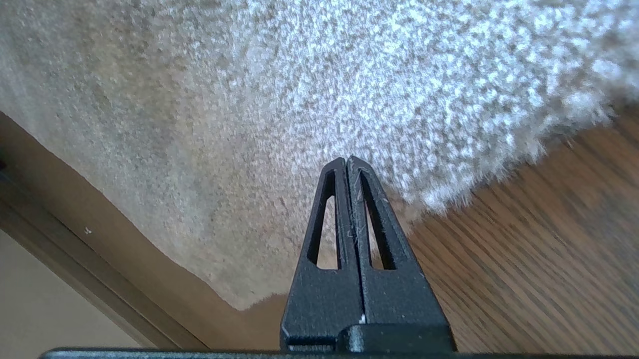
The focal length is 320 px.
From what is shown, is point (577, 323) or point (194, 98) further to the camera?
point (194, 98)

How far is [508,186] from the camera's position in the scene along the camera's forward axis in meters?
0.113

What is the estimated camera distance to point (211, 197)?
23.0cm

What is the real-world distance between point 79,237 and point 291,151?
699mm

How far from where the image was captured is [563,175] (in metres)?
0.101

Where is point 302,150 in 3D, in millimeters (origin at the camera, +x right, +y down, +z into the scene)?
(-8, -15, 155)

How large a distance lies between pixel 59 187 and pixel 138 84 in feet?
1.378

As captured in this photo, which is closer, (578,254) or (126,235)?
(578,254)

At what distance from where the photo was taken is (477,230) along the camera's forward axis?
0.434 feet

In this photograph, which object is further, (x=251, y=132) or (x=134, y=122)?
(x=134, y=122)

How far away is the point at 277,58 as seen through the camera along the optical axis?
0.134 m

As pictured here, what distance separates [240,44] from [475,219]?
0.408 feet

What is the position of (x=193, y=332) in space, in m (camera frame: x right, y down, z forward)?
(-0.263, 0.314, 0.669)

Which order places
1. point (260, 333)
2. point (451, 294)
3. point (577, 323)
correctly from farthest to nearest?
1. point (260, 333)
2. point (451, 294)
3. point (577, 323)

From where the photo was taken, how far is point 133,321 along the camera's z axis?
64.9 centimetres

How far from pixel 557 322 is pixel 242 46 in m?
0.186

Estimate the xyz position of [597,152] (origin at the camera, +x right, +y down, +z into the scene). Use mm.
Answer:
(81, -9, 93)

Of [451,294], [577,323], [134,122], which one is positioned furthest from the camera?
[134,122]

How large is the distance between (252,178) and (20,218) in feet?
2.338

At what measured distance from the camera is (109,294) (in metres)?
0.648

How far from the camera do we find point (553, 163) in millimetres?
101

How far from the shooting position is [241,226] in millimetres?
231
